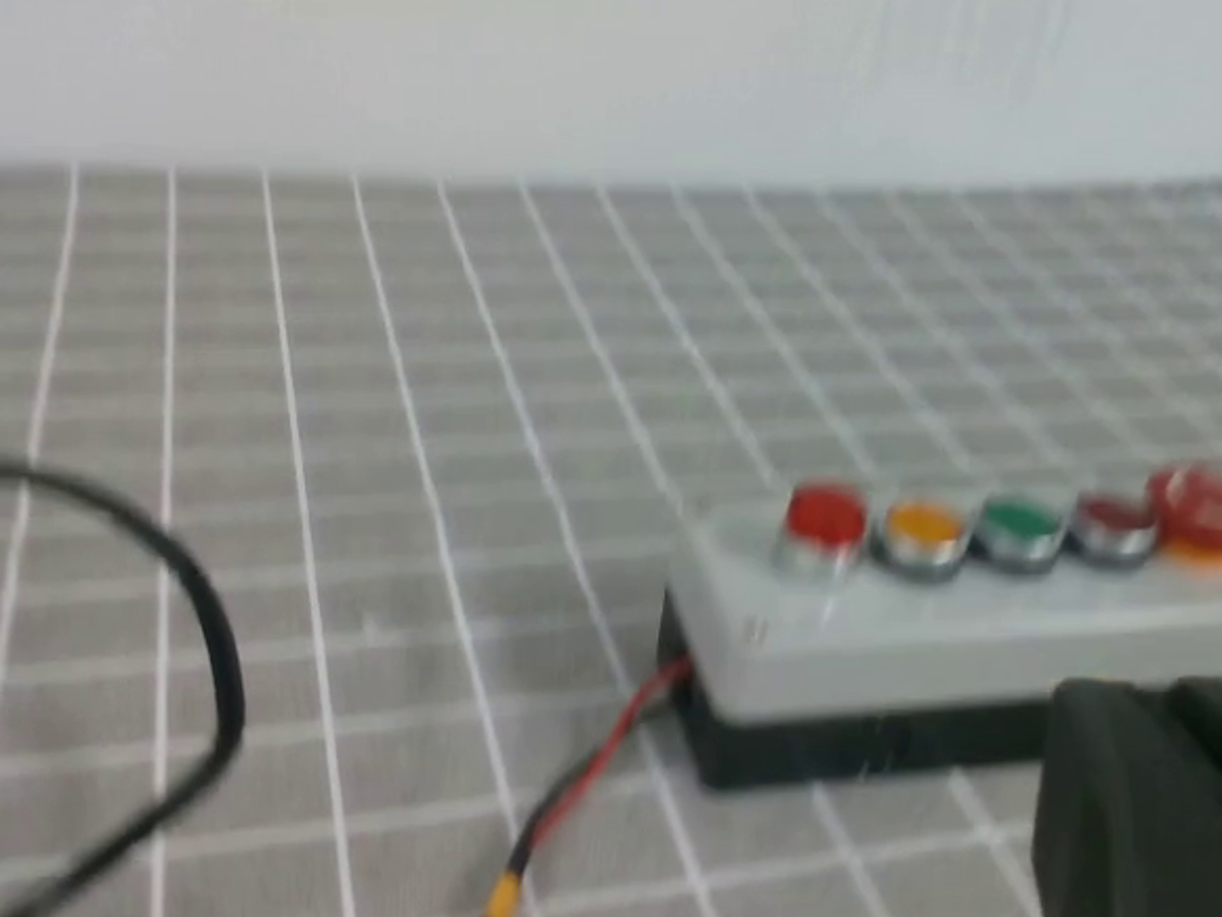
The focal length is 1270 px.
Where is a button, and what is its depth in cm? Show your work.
Position in the image: (1021, 533)
Edge pixels: (976, 523), (1061, 547)
Size in the image = sqrt((1061 - 976)^2 + (547 - 523)^2) = 88 px
Physical size: about 2.6 cm
Distance = focal length * physical size / size in the image = 1270 * 2.6 / 88 = 37.5 cm
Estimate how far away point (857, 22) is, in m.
0.78
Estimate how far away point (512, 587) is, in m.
0.47
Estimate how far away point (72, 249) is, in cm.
64.7
